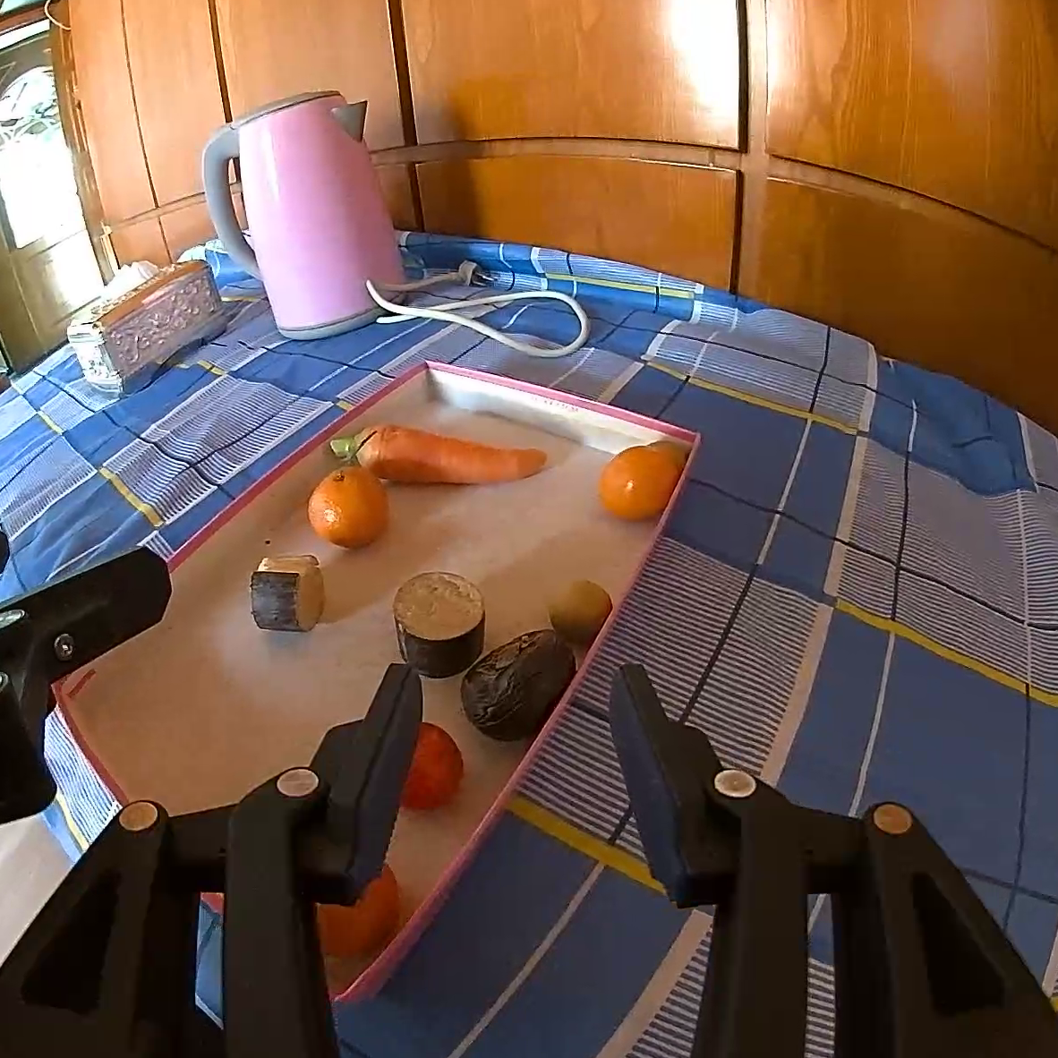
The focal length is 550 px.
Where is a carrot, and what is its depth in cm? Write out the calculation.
Position in the image: (394, 453)
Opposite edges: (329, 445), (537, 471)
Apparent span = √((537 - 329)² + (471 - 445)²) = 210 px
Real span ≈ 11.6 cm
Distance from the camera = focal length × real span / apparent span = 550 × 11.6 / 210 = 30.4 cm
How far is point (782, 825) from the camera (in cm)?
6.3
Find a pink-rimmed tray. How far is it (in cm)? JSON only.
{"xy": [210, 703], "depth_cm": 20.1}
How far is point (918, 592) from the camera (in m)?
0.23
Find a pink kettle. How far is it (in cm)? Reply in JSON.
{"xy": [319, 223], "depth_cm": 41.7}
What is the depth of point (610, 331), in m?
0.43
